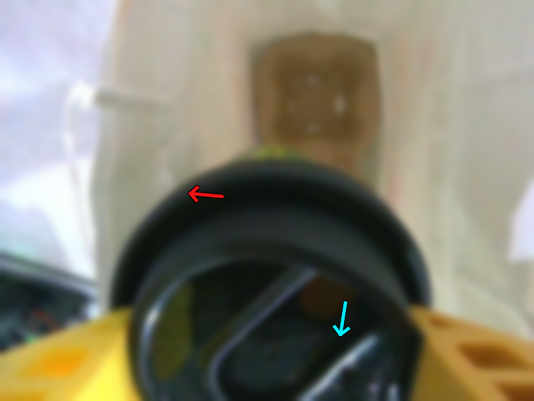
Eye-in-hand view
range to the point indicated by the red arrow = 80 mm
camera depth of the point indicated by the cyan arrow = 80 mm
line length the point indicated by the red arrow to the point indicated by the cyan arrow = 48 mm
